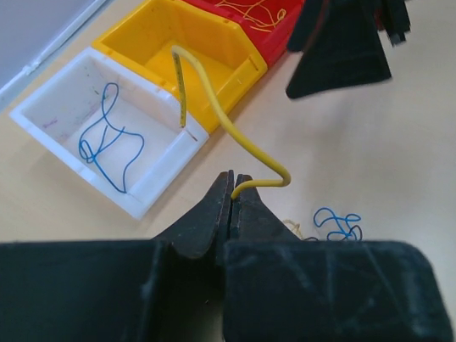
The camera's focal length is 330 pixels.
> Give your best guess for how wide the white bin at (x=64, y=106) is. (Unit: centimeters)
approx. 11.6 centimeters
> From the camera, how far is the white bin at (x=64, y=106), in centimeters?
approx. 38.7 centimeters
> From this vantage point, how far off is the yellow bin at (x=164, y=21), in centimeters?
approx. 45.8 centimeters
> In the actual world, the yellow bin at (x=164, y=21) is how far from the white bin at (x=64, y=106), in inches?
approx. 6.9 inches
